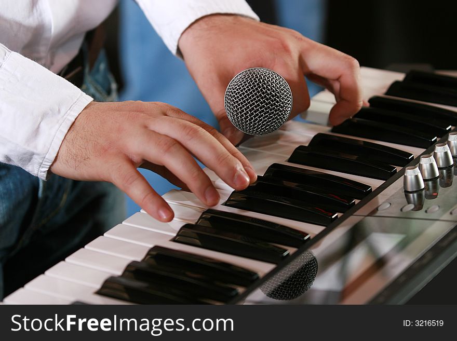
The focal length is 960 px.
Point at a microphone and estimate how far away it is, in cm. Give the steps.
Pixel: (258, 101)
Opposite edges: (225, 111), (291, 91)
Size in the image = sqrt((291 - 225)**2 + (111 - 91)**2) = 69 px
Physical size ~ 5.5 cm
Distance = focal length * physical size / size in the image = 960 * 5.5 / 69 = 76.5 cm
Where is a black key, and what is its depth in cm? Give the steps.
Pixel: (229, 243)
Opposite edges: (178, 232), (286, 256)
Size in the image = sqrt((286 - 178)**2 + (256 - 232)**2) = 111 px
Physical size ~ 8.0 cm
Distance = focal length * physical size / size in the image = 960 * 8.0 / 111 = 69.2 cm
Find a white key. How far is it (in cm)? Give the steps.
Pixel: (215, 255)
Opposite edges: (105, 233), (273, 267)
Size in the image = sqrt((273 - 105)**2 + (267 - 233)**2) = 171 px
Physical size ~ 12.5 cm
Distance = focal length * physical size / size in the image = 960 * 12.5 / 171 = 70.2 cm
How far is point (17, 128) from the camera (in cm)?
73.9
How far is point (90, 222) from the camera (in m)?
1.100
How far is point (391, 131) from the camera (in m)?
0.856
